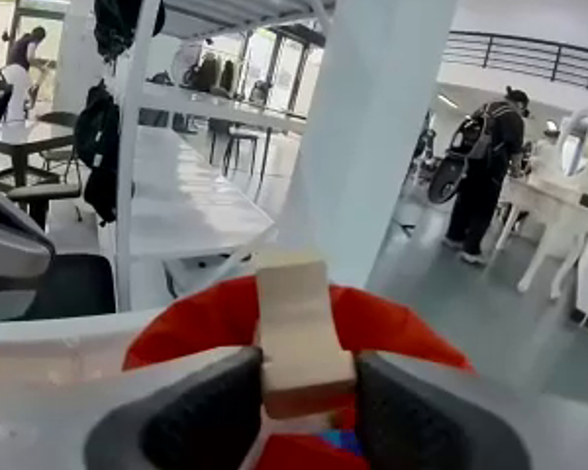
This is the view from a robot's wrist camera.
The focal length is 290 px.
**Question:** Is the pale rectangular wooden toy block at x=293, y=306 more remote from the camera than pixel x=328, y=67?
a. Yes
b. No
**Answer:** b

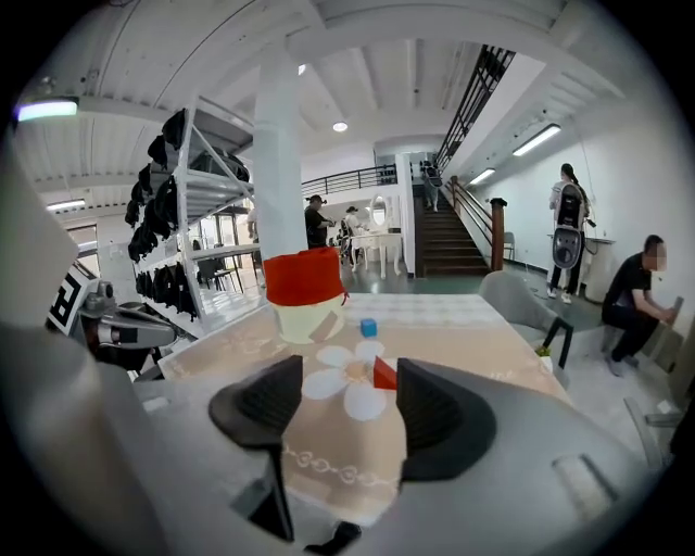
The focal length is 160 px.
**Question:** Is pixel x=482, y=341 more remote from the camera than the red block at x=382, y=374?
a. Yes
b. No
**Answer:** a

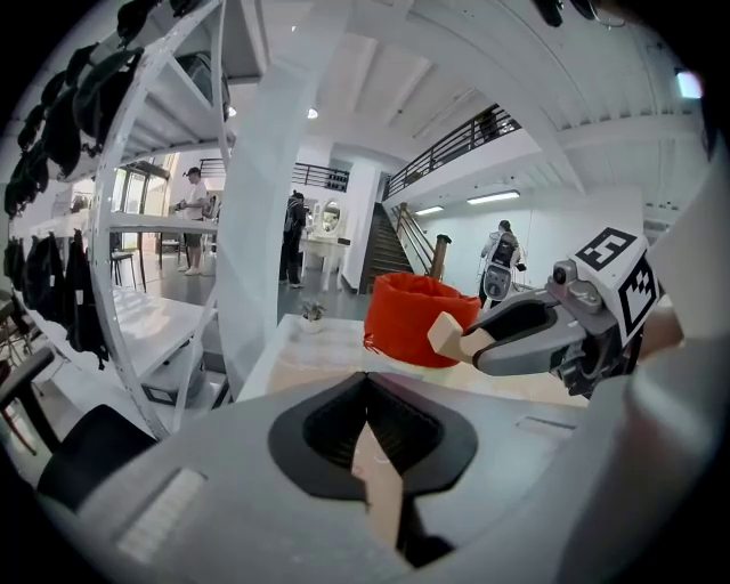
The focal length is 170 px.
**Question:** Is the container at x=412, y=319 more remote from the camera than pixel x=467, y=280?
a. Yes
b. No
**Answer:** b

